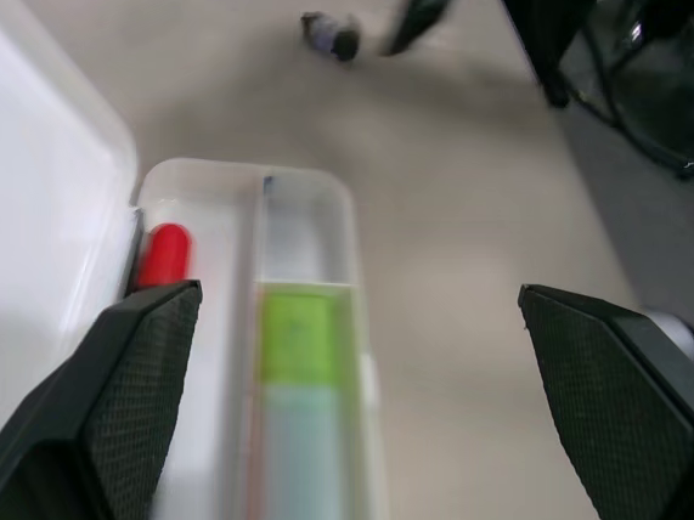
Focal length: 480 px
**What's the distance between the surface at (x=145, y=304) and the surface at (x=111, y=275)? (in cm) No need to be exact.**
It's about 11 cm.

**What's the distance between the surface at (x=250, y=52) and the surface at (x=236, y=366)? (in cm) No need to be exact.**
It's about 19 cm.

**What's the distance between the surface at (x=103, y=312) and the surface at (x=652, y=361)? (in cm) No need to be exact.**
It's about 8 cm.

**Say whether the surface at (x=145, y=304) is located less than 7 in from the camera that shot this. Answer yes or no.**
Yes

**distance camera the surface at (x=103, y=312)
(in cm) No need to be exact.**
Approximately 8 cm.

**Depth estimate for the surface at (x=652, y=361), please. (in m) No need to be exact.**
0.07 m, roughly.

